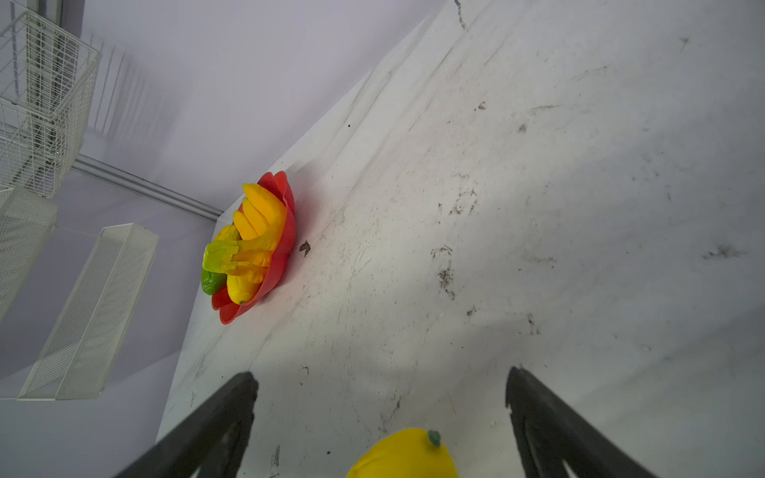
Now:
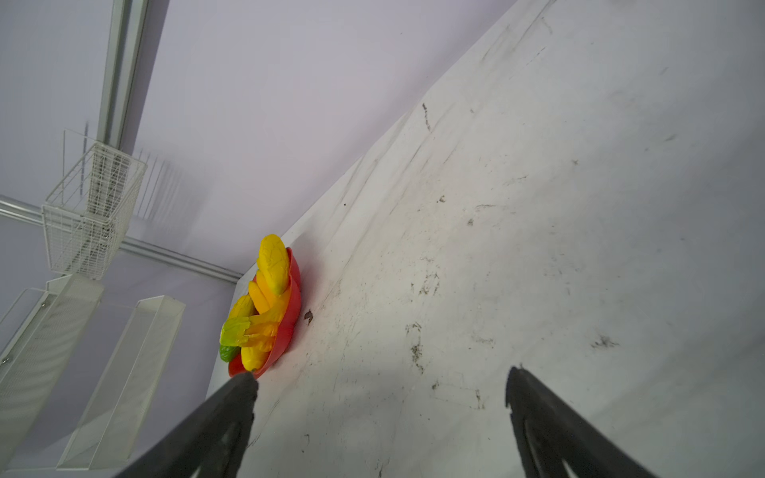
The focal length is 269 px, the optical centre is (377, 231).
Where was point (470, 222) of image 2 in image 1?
[522, 129]
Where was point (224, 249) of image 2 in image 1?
[201, 180]
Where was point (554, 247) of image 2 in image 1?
[647, 146]
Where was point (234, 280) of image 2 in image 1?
[214, 217]
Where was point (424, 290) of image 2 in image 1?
[457, 210]
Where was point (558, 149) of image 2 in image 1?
[657, 27]
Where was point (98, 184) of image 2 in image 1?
[37, 76]
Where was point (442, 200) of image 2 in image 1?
[482, 107]
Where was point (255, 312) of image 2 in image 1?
[241, 240]
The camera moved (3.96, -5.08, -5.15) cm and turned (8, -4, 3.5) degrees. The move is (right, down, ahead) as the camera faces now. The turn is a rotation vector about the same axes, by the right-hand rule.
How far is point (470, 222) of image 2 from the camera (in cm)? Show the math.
Same point in image 1: (522, 129)
Lens distortion: small
Corrected for the turn = (522, 129) rotated by (-8, 4, -3.5) degrees = (535, 158)
Shift in x = 535 - 470 = 65 px
Pixels from centre = 535 - 377 = 158 px
Depth = (focal length * move right - pixels from centre * move ahead) / shift = (269 * 3.96 - 158 * (-5.15)) / 65 = (1065.24 - (-813.7)) / 65 = 1878.94 / 65 = 28.9 cm
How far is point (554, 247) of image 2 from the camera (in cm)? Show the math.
Same point in image 1: (647, 146)
Lens distortion: small
Corrected for the turn = (647, 146) rotated by (-8, 4, -3.5) degrees = (671, 164)
Shift in x = 671 - 554 = 117 px
Pixels from centre = 671 - 377 = 294 px
Depth = (focal length * move right - pixels from centre * move ahead) / shift = (269 * 3.96 - 294 * (-5.15)) / 117 = (1065.24 - (-1514.1)) / 117 = 2579.34 / 117 = 22.0 cm
